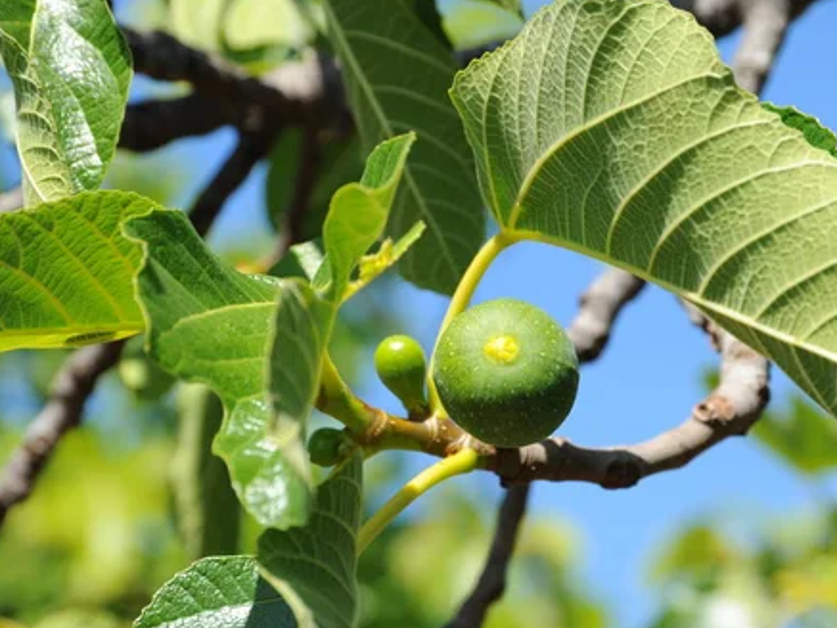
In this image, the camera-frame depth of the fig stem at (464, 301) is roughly 18 inches.
